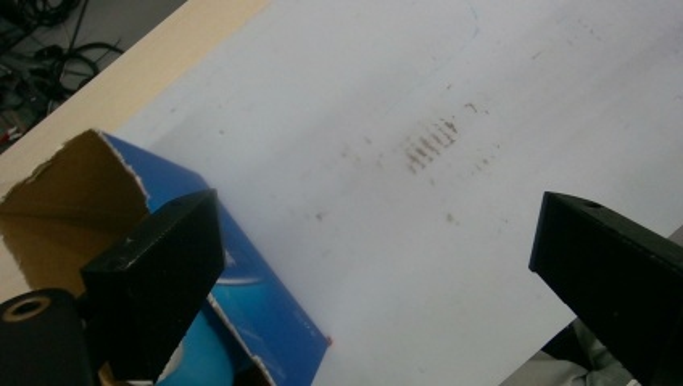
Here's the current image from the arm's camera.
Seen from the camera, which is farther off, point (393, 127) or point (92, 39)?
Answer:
Point (92, 39)
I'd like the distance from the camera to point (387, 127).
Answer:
About 401 mm
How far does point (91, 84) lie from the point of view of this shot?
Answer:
About 458 mm
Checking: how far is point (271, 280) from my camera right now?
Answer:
About 362 mm
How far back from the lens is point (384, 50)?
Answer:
About 413 mm
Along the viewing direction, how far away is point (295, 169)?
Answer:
About 404 mm
